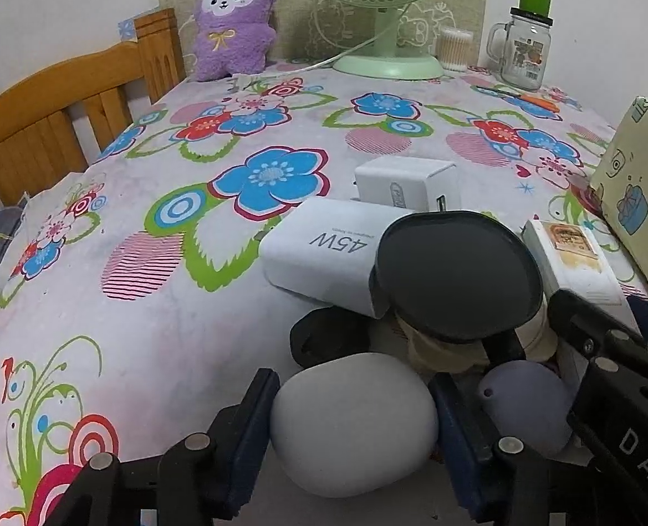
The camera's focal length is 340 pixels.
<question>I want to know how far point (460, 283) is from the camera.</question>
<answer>About 11.5cm</answer>
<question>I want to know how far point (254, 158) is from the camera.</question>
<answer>About 25.5cm</answer>
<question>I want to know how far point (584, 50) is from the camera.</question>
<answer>About 46.5cm</answer>
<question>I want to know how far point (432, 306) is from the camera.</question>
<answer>About 10.8cm</answer>
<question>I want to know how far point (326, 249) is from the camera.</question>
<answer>About 13.2cm</answer>
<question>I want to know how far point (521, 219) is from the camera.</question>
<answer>About 19.1cm</answer>
